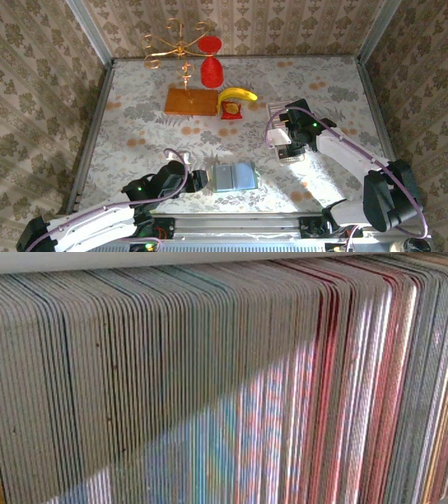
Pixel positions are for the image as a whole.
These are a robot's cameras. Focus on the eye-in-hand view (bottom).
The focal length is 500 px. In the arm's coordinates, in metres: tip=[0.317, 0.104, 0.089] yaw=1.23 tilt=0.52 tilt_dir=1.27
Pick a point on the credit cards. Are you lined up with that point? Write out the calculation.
Credit cards: at (279, 410)
Spot straight below the gripper: (203, 438)
Error right in the image ≈ 0.019 m
Error up in the image ≈ 0.000 m
Image right, in the arm's axes = (cos(yaw), sin(yaw)) = (cos(1.23), sin(1.23)) = (0.334, 0.942)
Image up, in the arm's axes = (-sin(yaw), cos(yaw)) = (-0.942, 0.334)
Move = error right × image right + error up × image up = 0.019 × (0.334, 0.942) + 0.000 × (-0.942, 0.334) = (0.006, 0.018) m
Target = tip + move = (0.317, 0.104) + (0.006, 0.018) = (0.323, 0.122) m
Length of the move = √(0.006² + 0.018²) = 0.019 m
Lined up (within 0.02 m)? 0.019 < 0.02, so yes
